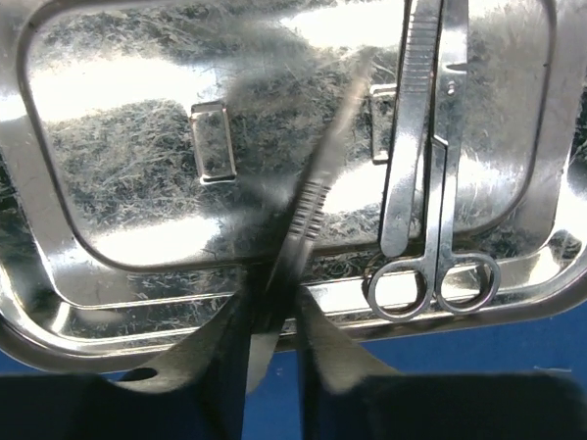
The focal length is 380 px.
- Do you think the spot at <208, 161> or the spot at <492, 245> is closer to the camera?
(A) the spot at <492, 245>
(B) the spot at <208, 161>
- (B)
- How far is the spot at <144, 357> from me, looking through this camera?
(A) 9.1 cm
(B) 15.4 cm
- (B)
- At what distance from the camera does the spot at <41, 301> appear?
(A) 21.4 cm
(B) 14.4 cm
- (B)
- Estimate depth: the spot at <298, 194>.
(A) 6.6 cm
(B) 3.2 cm
(C) 13.7 cm
(D) 1.5 cm
- (C)
- Depth reading at the spot at <405, 206>?
(A) 14.1 cm
(B) 39.7 cm
(C) 23.6 cm
- (A)
- What is the Euclidean distance between the spot at <405, 206> and the spot at <492, 245>?
(A) 6.0 cm
(B) 12.0 cm
(C) 8.5 cm
(D) 4.2 cm
- (D)
- Report the depth value at the spot at <128, 304>.
(A) 5.8 cm
(B) 23.7 cm
(C) 14.8 cm
(D) 9.2 cm
- (C)
